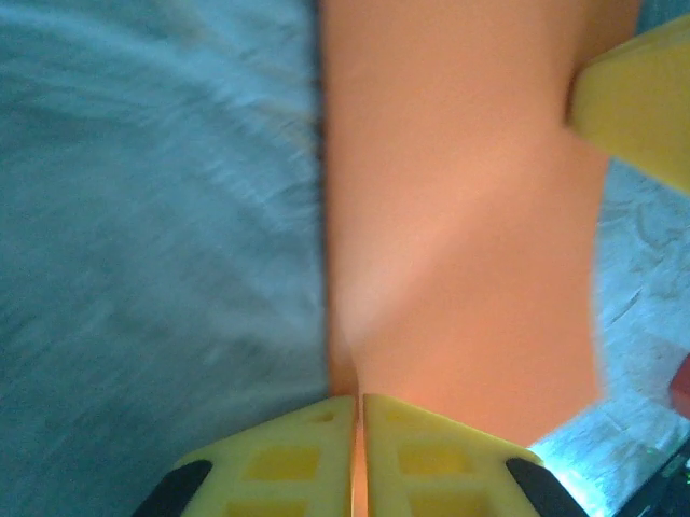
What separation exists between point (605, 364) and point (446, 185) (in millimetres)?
149

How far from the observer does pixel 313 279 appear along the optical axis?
0.076 meters

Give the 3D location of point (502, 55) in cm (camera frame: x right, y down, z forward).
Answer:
(3.1, -4.1, 8.5)

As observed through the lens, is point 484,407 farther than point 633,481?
No

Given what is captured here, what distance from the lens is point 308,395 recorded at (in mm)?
85

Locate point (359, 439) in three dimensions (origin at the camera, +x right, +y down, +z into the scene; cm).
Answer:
(0.2, 3.9, 9.0)

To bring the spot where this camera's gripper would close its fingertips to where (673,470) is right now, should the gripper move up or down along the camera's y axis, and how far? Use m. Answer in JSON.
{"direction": "down", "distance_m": 0.153}

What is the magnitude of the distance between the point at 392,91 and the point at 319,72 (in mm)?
14

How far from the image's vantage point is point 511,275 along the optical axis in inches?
4.45

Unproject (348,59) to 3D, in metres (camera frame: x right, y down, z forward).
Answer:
(0.000, -0.031, 0.065)

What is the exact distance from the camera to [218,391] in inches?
2.84

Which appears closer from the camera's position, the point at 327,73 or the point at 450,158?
the point at 327,73

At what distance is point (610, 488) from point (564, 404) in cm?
16.9

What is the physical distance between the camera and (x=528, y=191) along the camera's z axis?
106mm

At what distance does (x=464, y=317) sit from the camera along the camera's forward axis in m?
0.106

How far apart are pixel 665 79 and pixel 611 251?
81 mm

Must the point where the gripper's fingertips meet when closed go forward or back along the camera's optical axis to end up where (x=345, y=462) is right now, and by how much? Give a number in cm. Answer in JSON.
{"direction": "back", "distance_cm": 3.0}

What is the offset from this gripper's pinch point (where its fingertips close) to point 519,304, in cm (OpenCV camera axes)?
(4.7, -2.2, 2.7)

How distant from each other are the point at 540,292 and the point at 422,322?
50 millimetres

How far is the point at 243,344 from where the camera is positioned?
7.2 cm

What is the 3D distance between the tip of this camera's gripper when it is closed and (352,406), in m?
0.011

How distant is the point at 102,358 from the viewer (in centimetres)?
5.9

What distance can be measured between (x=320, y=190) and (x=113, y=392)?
4.4cm

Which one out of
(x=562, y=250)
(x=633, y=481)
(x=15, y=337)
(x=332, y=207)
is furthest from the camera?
(x=633, y=481)

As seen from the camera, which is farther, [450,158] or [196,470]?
[450,158]

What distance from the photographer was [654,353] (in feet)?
0.755

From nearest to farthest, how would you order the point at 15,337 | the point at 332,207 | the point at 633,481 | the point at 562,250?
1. the point at 15,337
2. the point at 332,207
3. the point at 562,250
4. the point at 633,481
